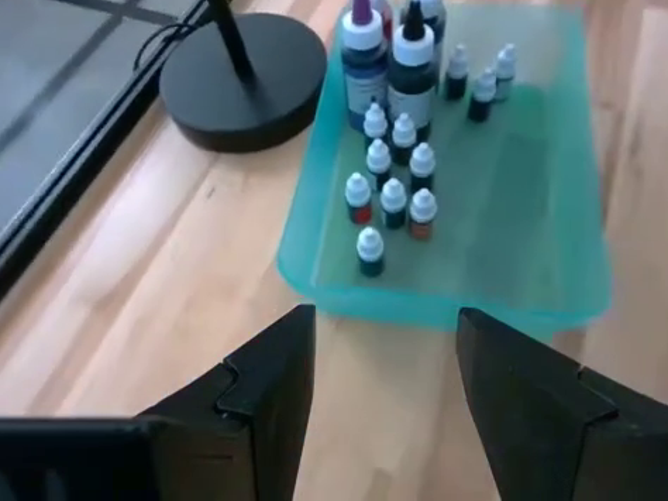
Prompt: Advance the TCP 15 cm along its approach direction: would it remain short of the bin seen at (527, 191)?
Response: Yes.

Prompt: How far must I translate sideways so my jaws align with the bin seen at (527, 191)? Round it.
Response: 12 cm to the right.

